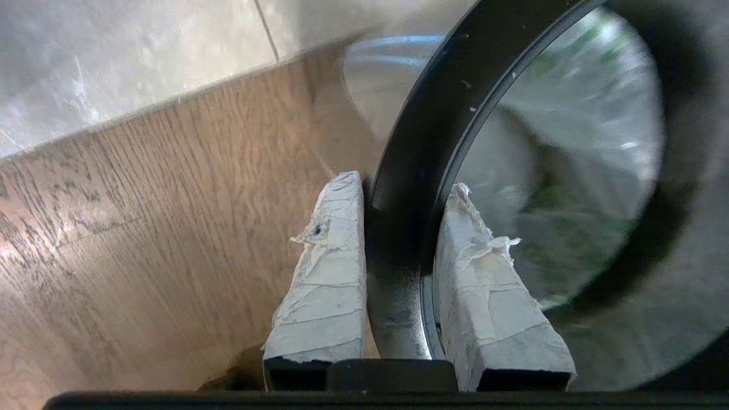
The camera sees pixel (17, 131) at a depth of 484 mm.
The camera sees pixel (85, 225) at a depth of 521 mm.
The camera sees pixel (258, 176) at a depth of 521 mm.
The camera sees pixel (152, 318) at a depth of 569 mm.
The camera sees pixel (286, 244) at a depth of 551 mm.
